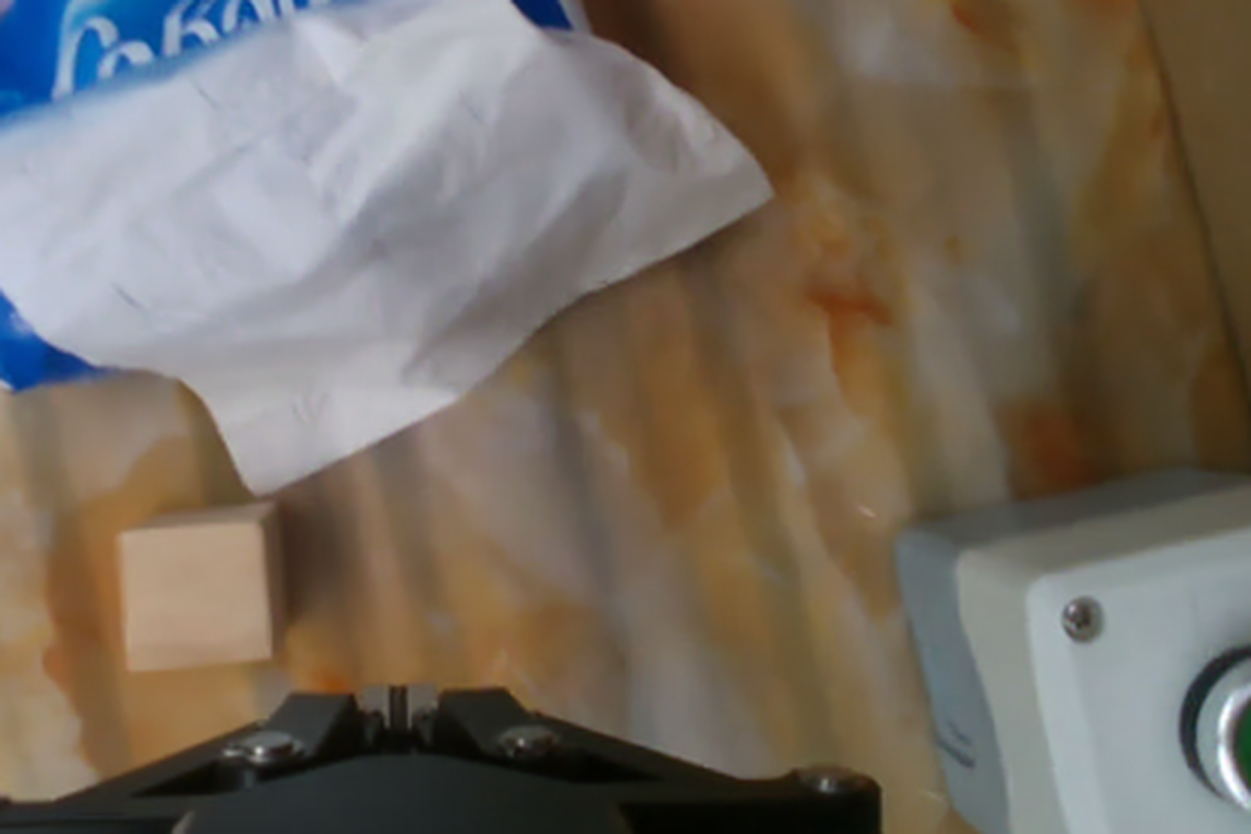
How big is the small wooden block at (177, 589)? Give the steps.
Actual span ≈ 3.3 cm
Edge pixels: (121, 594), (280, 582)
Span in pixels = √((280 - 121)² + (594 - 582)²) = 159 px
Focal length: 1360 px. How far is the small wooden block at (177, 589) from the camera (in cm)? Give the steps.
Depth = focal length × actual span / span in pixels = 1360 × 3.3 / 159 = 28.2 cm
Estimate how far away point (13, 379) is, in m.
0.279
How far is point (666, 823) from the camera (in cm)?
11.4
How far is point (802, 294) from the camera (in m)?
0.319
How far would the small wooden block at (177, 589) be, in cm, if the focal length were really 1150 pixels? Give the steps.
Depth = focal length × actual span / span in pixels = 1150 × 3.3 / 159 = 23.9 cm
